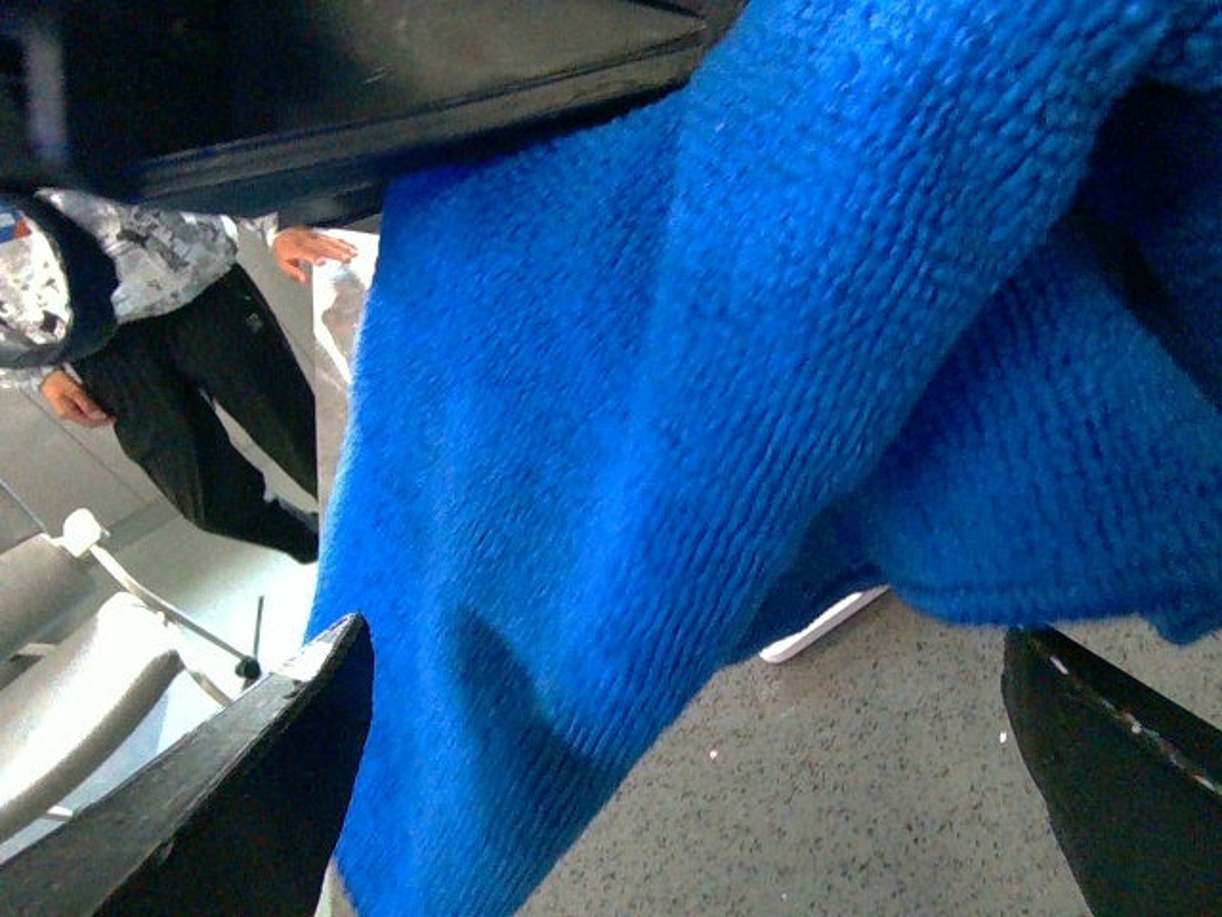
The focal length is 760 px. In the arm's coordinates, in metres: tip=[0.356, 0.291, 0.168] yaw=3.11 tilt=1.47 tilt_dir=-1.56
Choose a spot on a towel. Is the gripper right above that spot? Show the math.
Towel: pixel (795, 335)
Going straight down, the gripper lands at: (670, 638)
Gap right in the picture ~ 0.025 m
Gap up in the picture ~ -0.009 m (measured in the arm's xy plane; from this camera angle, the point appears above the landing spot)
Picture right, in the arm's axes = (cos(yaw), sin(yaw)) = (cos(3.11), sin(3.11)) = (-1.000, 0.032)
Picture up, in the arm's axes = (-sin(yaw), cos(yaw)) = (-0.032, -1.000)
Move = gap right * picture right + gap up * picture up = 0.025 * (-1.000, 0.032) + (-0.009) * (-0.032, -1.000) = (-0.025, 0.010) m
Target = tip + move = (0.356, 0.291) + (-0.025, 0.010) = (0.331, 0.301) m
Distance to move = sqrt((-0.025)**2 + 0.010**2) = 0.027 m
Lined up (within 0.02 m)? 0.027 >= 0.02, so no
